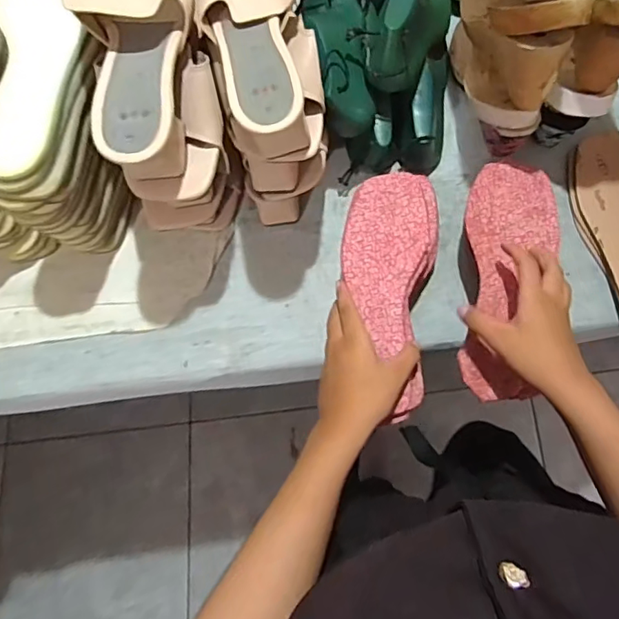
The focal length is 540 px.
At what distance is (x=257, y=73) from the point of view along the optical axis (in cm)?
41.7

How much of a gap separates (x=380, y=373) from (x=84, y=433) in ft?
3.58

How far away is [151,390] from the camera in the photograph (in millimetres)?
613

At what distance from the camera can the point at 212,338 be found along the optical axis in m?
0.61

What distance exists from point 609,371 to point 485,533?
1.24 meters

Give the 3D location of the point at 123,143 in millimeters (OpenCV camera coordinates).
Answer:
(-134, -126, 406)

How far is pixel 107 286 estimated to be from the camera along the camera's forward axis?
64.0cm

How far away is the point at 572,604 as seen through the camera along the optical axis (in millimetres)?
248

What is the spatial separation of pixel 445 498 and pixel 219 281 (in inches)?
12.80

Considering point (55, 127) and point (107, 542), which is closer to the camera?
point (55, 127)

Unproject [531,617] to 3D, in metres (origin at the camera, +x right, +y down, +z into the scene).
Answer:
(0.096, 0.127, 0.239)

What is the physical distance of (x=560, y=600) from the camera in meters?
0.25

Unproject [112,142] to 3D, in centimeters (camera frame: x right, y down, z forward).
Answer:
(-14.1, -12.7, 40.6)

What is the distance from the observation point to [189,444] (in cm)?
135.3

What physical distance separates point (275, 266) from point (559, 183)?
0.36m

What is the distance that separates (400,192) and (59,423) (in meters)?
1.13

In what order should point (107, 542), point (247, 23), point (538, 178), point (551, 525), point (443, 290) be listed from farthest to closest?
point (107, 542), point (443, 290), point (538, 178), point (247, 23), point (551, 525)

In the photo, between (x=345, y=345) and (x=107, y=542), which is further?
(x=107, y=542)

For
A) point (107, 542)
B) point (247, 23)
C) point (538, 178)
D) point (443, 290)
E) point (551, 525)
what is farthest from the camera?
point (107, 542)

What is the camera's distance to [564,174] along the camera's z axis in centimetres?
60.1

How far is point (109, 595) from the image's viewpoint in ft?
4.38

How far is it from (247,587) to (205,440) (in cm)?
97.3

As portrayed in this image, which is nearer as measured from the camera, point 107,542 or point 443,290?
point 443,290
